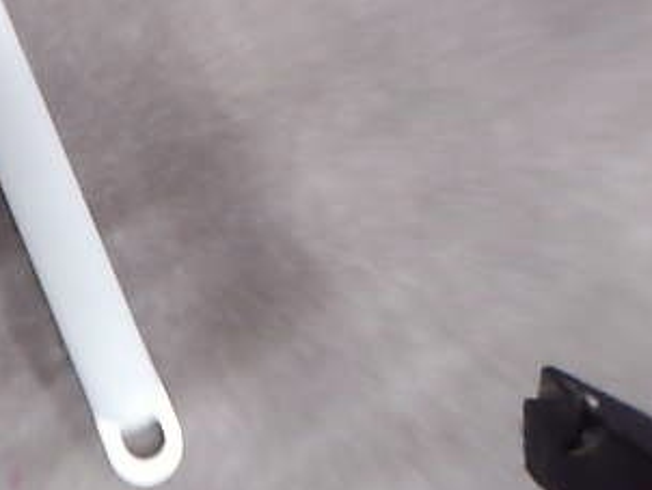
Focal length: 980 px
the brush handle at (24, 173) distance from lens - 24 centimetres
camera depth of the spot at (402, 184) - 29 centimetres
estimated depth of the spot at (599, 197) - 31 centimetres
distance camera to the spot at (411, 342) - 28 centimetres
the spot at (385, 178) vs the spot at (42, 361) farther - The spot at (385, 178)
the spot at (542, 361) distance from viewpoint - 29 centimetres
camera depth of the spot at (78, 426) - 25 centimetres
